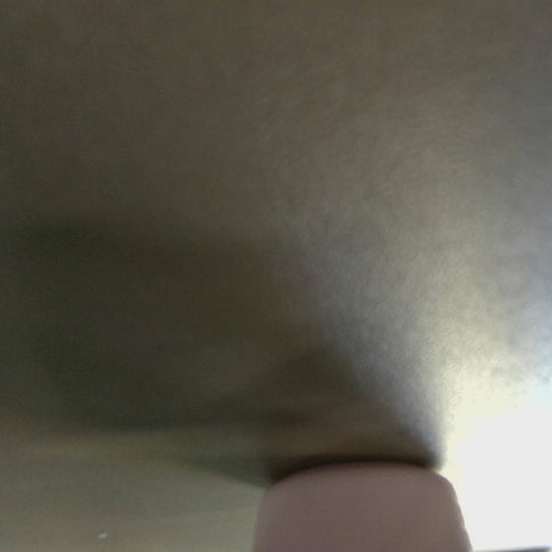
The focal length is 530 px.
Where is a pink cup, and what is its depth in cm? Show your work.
Position in the image: (361, 507)
Edges: (259, 508), (459, 508)
Span in the image = 459 − 259 = 200 px
Real span ≈ 5.4 cm
Depth = focal length × real span / span in the image = 530 × 5.4 / 200 = 14.3 cm
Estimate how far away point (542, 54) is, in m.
0.040
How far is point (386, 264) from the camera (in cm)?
6.3
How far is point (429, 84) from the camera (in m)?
0.042
